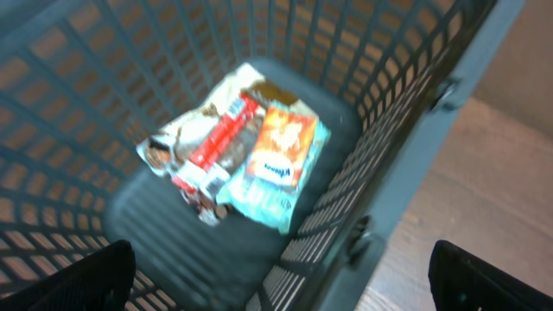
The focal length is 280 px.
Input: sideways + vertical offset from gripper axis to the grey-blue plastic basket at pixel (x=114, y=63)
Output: Left 16.3 cm, then up 3.3 cm.
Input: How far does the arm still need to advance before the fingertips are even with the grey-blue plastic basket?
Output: 22.1 cm.
